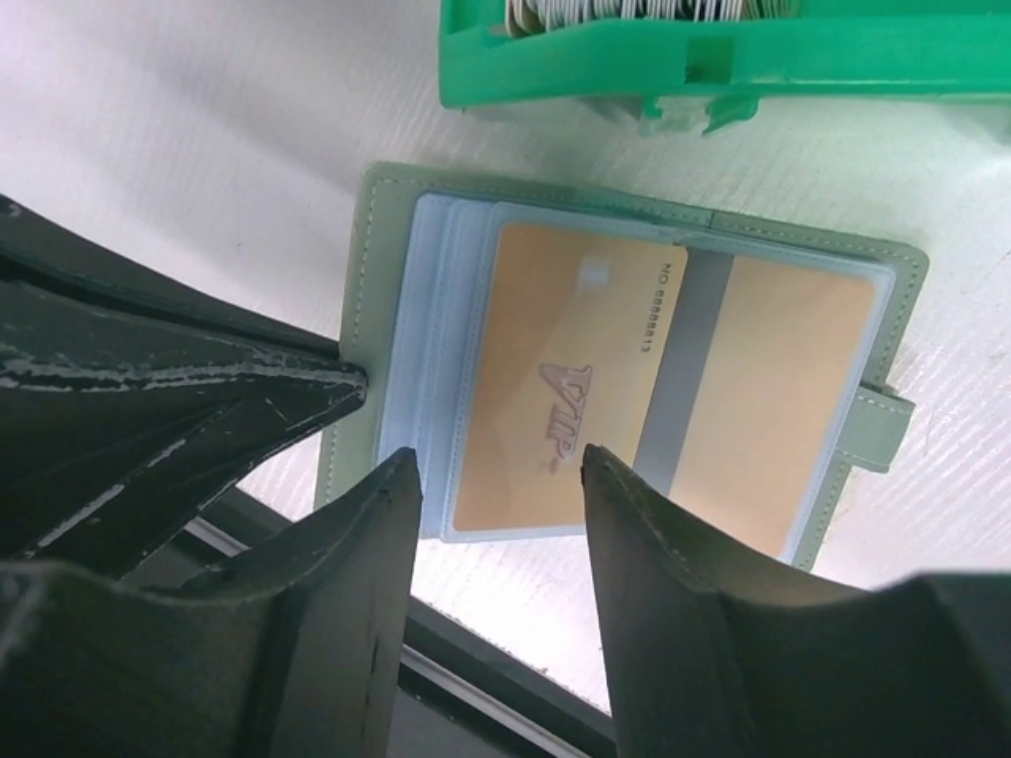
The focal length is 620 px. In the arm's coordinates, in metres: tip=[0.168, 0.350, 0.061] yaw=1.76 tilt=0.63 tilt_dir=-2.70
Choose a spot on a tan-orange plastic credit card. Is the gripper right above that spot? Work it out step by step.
Tan-orange plastic credit card: at (555, 395)
Where the gripper would land: (513, 435)
Error right in the picture ~ 0.010 m
Error up in the picture ~ 0.011 m
Picture right, in the arm's axes = (cos(yaw), sin(yaw)) = (cos(1.76), sin(1.76)) = (-0.188, 0.982)
Picture up, in the arm's axes = (-sin(yaw), cos(yaw)) = (-0.982, -0.188)
Move = error right * picture right + error up * picture up = 0.010 * (-0.188, 0.982) + 0.011 * (-0.982, -0.188) = (-0.013, 0.008) m
Goal = tip + move = (0.168, 0.350) + (-0.013, 0.008) = (0.155, 0.358) m
Distance to move = sqrt((-0.013)**2 + 0.008**2) = 0.015 m
Lined up (within 0.02 m)? 0.015 < 0.02, so yes
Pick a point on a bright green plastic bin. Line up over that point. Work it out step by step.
Bright green plastic bin: at (662, 63)
Where the gripper would land: (513, 435)
Error right in the picture ~ 0.031 m
Error up in the picture ~ 0.081 m
Picture right, in the arm's axes = (cos(yaw), sin(yaw)) = (cos(1.76), sin(1.76)) = (-0.188, 0.982)
Picture up, in the arm's axes = (-sin(yaw), cos(yaw)) = (-0.982, -0.188)
Move = error right * picture right + error up * picture up = 0.031 * (-0.188, 0.982) + 0.081 * (-0.982, -0.188) = (-0.085, 0.015) m
Goal = tip + move = (0.168, 0.350) + (-0.085, 0.015) = (0.083, 0.365) m
Distance to move = sqrt((-0.085)**2 + 0.015**2) = 0.086 m
Lined up before moving (within 0.02 m)? 0.086 >= 0.02, so no
